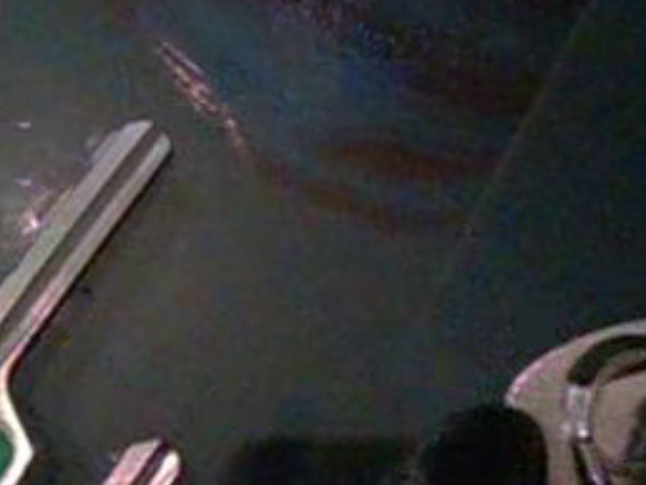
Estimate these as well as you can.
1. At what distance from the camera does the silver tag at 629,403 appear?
That's 0.104 meters.
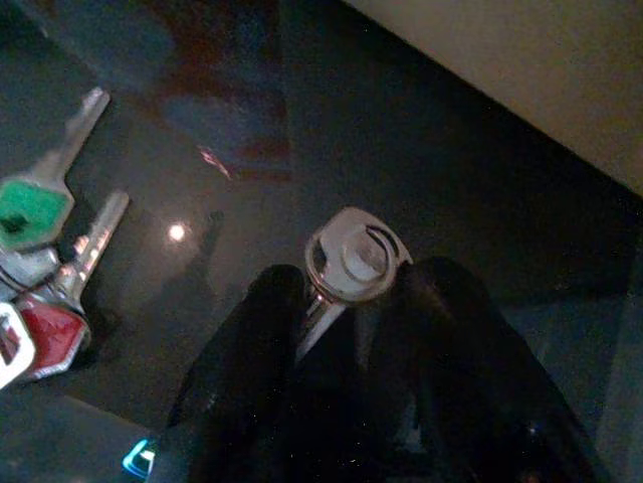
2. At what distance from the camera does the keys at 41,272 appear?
That's 0.114 meters.
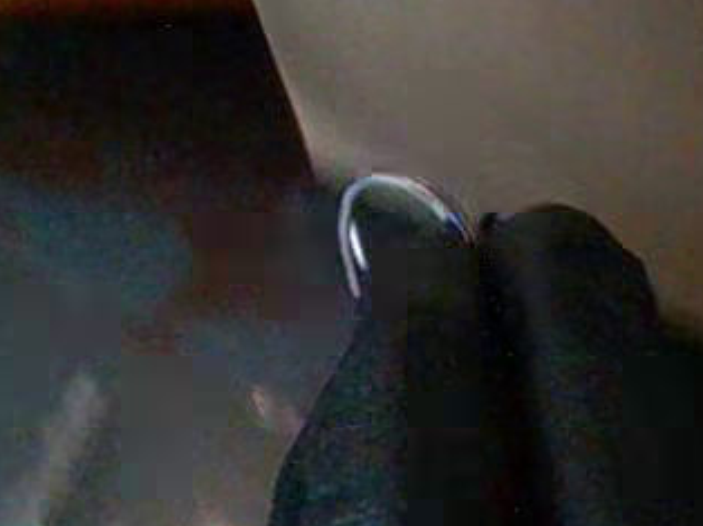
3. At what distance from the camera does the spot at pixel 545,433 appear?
That's 0.063 meters.
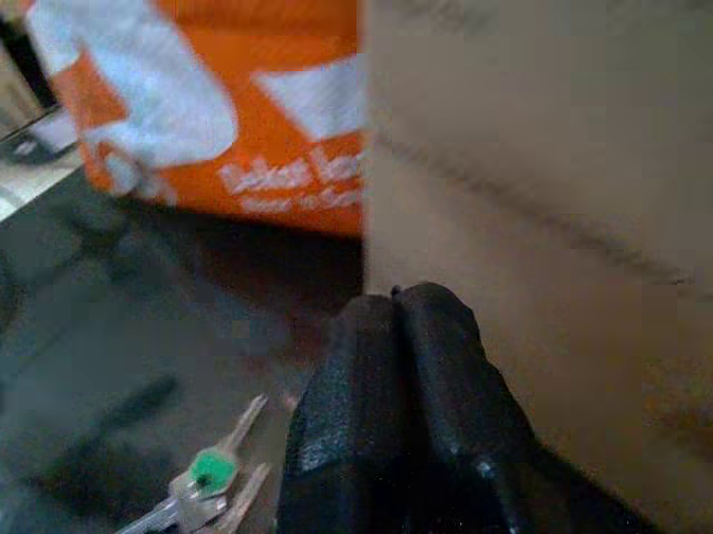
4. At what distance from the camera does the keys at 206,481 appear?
That's 0.197 meters.
